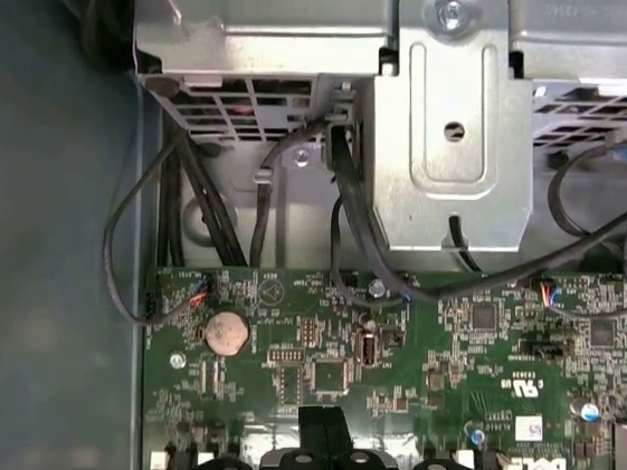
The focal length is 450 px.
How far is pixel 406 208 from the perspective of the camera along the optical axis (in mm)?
133

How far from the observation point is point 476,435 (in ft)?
0.677

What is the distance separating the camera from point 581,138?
0.209 m

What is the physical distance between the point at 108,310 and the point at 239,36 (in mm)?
117

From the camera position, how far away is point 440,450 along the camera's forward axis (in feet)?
0.691

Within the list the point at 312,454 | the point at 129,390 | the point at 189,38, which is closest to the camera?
the point at 312,454

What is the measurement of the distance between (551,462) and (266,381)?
14.2 cm

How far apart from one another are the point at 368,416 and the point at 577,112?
0.158 m

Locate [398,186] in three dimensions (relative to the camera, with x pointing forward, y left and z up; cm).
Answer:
(13.3, -2.5, 1.4)

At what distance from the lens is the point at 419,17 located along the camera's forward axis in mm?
136

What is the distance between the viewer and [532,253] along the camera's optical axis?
23.2 centimetres

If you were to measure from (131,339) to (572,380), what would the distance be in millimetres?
210

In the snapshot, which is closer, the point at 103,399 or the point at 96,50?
the point at 96,50

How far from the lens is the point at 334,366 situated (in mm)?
211

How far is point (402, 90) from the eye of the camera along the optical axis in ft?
0.442

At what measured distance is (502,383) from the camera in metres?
0.214

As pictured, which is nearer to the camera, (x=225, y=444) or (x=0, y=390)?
(x=0, y=390)

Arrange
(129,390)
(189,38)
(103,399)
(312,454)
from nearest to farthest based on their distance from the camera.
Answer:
1. (312,454)
2. (189,38)
3. (103,399)
4. (129,390)

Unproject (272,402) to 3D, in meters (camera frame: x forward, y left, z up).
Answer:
(0.209, 0.020, -0.080)

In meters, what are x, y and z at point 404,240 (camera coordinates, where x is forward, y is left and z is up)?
(0.133, -0.027, -0.002)

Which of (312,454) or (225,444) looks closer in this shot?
(312,454)

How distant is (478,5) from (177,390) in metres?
0.198

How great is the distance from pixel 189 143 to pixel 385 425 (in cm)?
16.5
